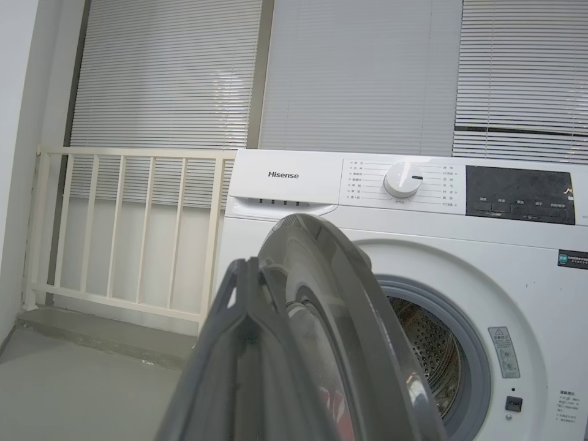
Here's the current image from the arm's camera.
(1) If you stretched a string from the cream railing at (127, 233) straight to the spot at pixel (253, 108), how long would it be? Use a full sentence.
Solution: The direct distance between the cream railing at (127, 233) and the spot at pixel (253, 108) works out to 71.4 cm.
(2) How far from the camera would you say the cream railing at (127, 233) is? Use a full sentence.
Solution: The distance from the camera to the cream railing at (127, 233) is 116.5 cm.
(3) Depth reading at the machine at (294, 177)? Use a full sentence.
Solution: From the lens, the machine at (294, 177) is about 51.9 cm away.
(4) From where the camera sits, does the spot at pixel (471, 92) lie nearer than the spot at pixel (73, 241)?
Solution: Yes.
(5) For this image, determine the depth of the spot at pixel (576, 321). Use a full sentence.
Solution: The camera sees the spot at pixel (576, 321) at a depth of 45.4 cm.
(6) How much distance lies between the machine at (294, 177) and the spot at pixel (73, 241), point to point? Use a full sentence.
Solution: The distance of the machine at (294, 177) from the spot at pixel (73, 241) is about 120.3 cm.
